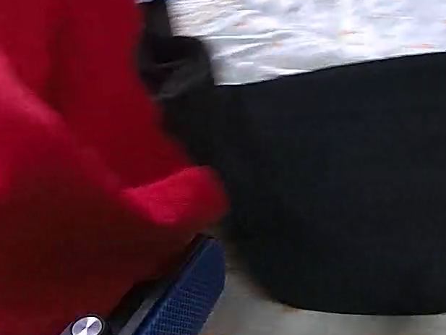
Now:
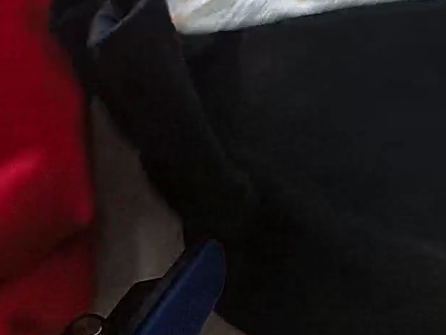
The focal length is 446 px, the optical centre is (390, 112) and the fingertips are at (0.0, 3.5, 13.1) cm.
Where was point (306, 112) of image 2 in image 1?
[306, 142]
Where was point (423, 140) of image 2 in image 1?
[387, 156]
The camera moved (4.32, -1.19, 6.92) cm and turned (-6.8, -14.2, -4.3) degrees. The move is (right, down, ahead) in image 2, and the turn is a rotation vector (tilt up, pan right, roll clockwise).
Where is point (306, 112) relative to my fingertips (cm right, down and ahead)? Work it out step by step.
Match in image 1: (306, 142)
Lens distortion: small
Without the rotation = (306, 142) rotated by (6.8, 14.2, 4.3) degrees = (418, 87)
Shift in x = 418 - 306 = 112 px
Pixels from centre = 418 - 390 = 28 px
Depth = (focal length * move right - pixels from centre * move ahead) / shift = (446 * 4.32 - 28 * 6.92) / 112 = (1926.72 - 193.76) / 112 = 1732.96 / 112 = 15.5 cm
Right of the camera = (x - centre x) * depth / focal length = (306 - 390) * 15.5 / 446 = -2.9 cm
Down from the camera = (y - centre y) * depth / focal length = (112 - 112) * 15.5 / 446 = 0.0 cm
From the fingertips = (right, down, depth) - fingertips = (-2.9, 0.0, 15.5) - (0.0, 3.5, 13.1) = (-2.9, -3.5, 2.4) cm
Between the fingers? no
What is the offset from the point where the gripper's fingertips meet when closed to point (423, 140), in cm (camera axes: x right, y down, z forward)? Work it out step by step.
Match in image 1: (387, 156)
Lens distortion: small
Without the rotation = (387, 156) rotated by (6.8, 14.2, 4.3) degrees = (498, 107)
Shift in x = 498 - 423 = 75 px
Pixels from centre = 498 - 390 = 108 px
Depth = (focal length * move right - pixels from centre * move ahead) / shift = (446 * 4.32 - 108 * 6.92) / 75 = (1926.72 - 747.36) / 75 = 1179.36 / 75 = 15.7 cm
Right of the camera = (x - centre x) * depth / focal length = (423 - 390) * 15.7 / 446 = 1.2 cm
Down from the camera = (y - centre y) * depth / focal length = (140 - 112) * 15.7 / 446 = 1.0 cm
From the fingertips = (right, down, depth) - fingertips = (1.2, 1.0, 15.7) - (0.0, 3.5, 13.1) = (1.2, -2.5, 2.6) cm
Between the fingers? no
